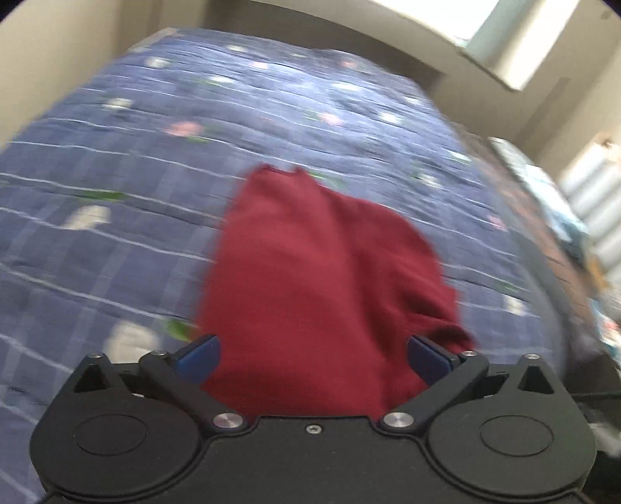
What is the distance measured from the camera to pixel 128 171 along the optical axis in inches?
11.28

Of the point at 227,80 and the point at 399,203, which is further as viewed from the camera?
the point at 227,80

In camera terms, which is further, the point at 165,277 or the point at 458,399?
the point at 165,277

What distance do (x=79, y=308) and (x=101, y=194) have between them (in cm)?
14.3

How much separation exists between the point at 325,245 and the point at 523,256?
1.976 feet

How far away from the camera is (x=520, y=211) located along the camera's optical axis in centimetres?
77.1

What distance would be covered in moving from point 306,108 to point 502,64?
1841mm

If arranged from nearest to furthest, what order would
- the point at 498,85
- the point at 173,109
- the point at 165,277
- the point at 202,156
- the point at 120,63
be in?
the point at 165,277
the point at 202,156
the point at 173,109
the point at 120,63
the point at 498,85

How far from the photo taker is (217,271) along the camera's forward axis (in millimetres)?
219

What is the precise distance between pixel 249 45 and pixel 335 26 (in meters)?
0.829

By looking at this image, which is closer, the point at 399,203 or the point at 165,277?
the point at 165,277

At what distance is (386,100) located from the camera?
71.9 centimetres

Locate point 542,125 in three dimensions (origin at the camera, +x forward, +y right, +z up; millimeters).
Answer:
(1337, 1546, 965)

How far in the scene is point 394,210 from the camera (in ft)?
1.314

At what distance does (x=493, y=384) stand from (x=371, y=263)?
202mm

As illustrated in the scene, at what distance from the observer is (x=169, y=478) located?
0.127 ft

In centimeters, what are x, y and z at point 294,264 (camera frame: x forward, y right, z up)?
(23.6, -1.7, 0.2)

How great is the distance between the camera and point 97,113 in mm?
328

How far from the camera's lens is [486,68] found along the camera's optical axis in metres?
1.159

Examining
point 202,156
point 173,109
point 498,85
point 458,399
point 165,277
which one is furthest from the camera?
point 498,85

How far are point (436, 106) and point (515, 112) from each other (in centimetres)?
56.6

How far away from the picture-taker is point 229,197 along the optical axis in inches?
12.73

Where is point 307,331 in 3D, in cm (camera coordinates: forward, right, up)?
(20.4, -0.5, -4.5)
